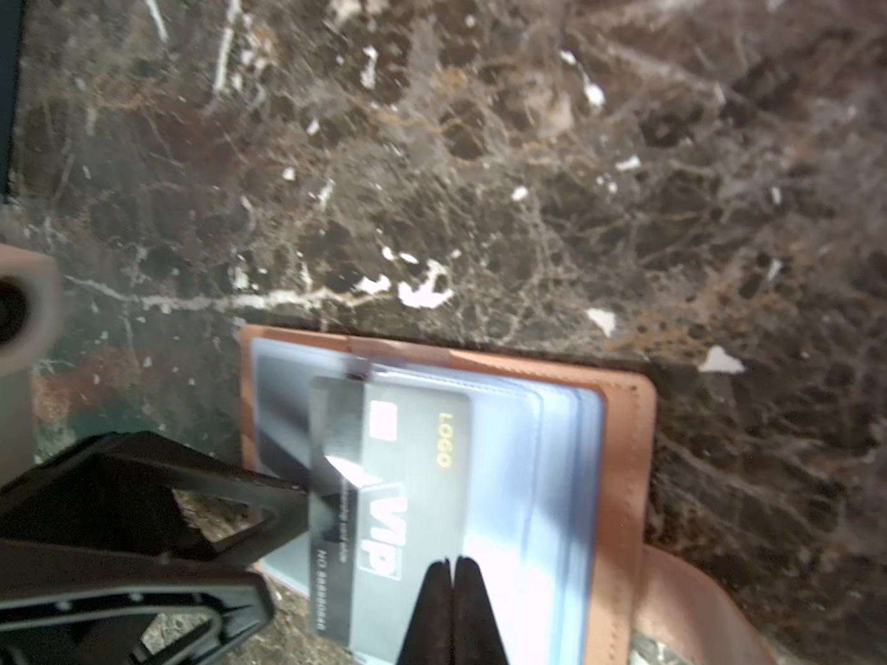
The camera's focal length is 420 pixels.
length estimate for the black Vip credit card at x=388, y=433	8.6 cm.
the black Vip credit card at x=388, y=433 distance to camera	13.4 cm.
